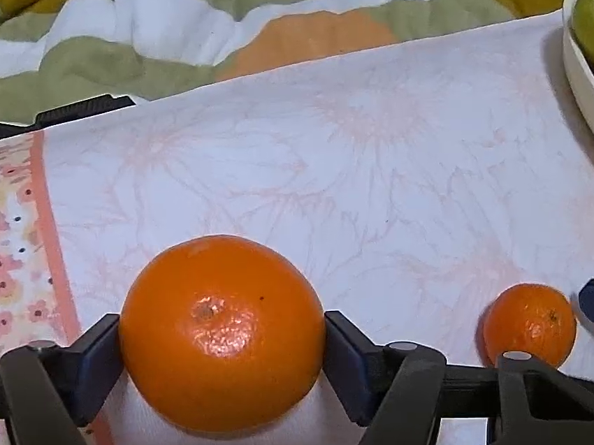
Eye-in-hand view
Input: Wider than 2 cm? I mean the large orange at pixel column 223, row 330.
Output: Yes.
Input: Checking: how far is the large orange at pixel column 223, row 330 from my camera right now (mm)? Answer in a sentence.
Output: In this image, the depth of the large orange at pixel column 223, row 330 is roughly 122 mm.
